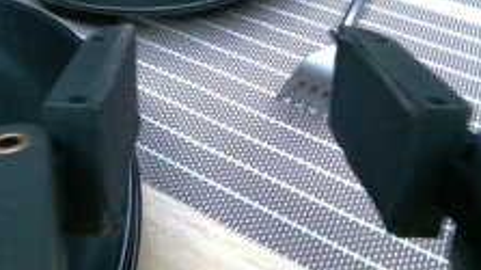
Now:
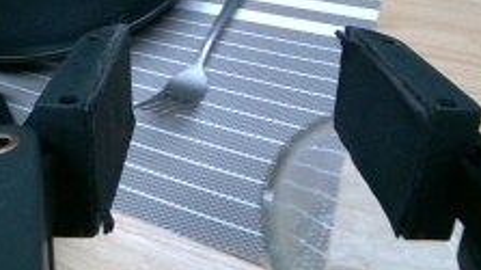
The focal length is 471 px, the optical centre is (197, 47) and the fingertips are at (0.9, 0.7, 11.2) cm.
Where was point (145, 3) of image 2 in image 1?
out of view
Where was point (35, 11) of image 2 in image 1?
out of view
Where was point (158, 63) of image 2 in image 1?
[284, 39]
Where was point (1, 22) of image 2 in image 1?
out of view
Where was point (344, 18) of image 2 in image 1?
out of view
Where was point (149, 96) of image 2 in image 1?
[278, 81]
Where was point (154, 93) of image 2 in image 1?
[283, 78]
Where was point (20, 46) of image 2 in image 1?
out of view
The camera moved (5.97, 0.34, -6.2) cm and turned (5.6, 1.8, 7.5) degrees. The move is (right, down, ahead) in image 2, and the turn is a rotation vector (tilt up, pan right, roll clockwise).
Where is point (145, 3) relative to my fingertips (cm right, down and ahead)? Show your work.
Match in image 1: out of view, so can't triangulate
Depth by eye ≈ 32.7 cm
Right of the camera = (x - centre x) · depth / focal length = (145 - 197) · 32.7 / 471 = -3.6 cm
Down from the camera = (y - centre y) · depth / focal length = (3 - 47) · 32.7 / 471 = -3.1 cm
From the fingertips = (right, down, depth) - fingertips = (-3.6, -3.1, 32.7) - (0.9, 0.7, 11.2) = (-4.5, -3.8, 21.5) cm
Would the fingertips close on that exact spot? no
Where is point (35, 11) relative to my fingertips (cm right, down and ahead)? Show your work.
Match in image 1: out of view, so can't triangulate
Depth by eye ≈ 33.9 cm
Right of the camera = (x - centre x) · depth / focal length = (35 - 197) · 33.9 / 471 = -11.7 cm
Down from the camera = (y - centre y) · depth / focal length = (11 - 47) · 33.9 / 471 = -2.6 cm
From the fingertips = (right, down, depth) - fingertips = (-11.7, -2.6, 33.9) - (0.9, 0.7, 11.2) = (-12.6, -3.3, 22.7) cm
Would the fingertips close on that exact spot? no
